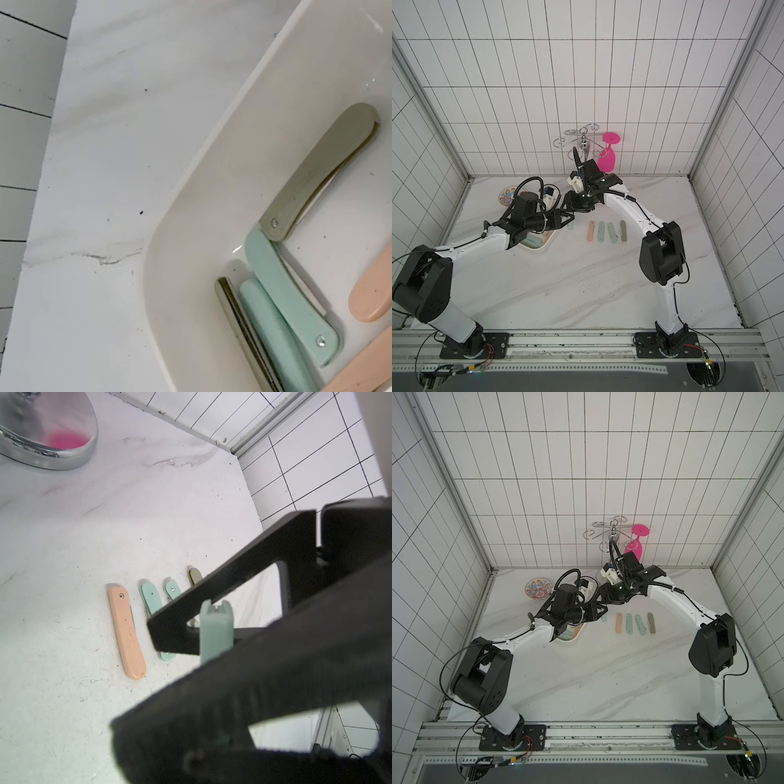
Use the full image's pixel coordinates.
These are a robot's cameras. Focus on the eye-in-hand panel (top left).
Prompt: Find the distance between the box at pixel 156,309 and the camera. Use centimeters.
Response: Approximately 32.2 cm.

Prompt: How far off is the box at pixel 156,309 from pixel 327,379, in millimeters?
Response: Approximately 111 mm.

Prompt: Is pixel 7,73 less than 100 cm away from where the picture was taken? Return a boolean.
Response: True

